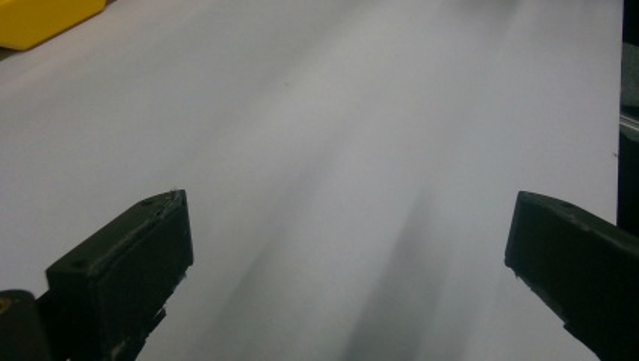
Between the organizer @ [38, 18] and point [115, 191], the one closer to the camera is point [115, 191].
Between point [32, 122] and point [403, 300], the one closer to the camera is point [403, 300].
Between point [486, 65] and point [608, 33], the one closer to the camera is point [486, 65].
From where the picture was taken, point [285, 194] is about 0.146m away.
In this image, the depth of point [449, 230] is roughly 0.144m.
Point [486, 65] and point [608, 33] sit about 0.115m from each other.
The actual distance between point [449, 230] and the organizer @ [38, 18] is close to 0.231m.
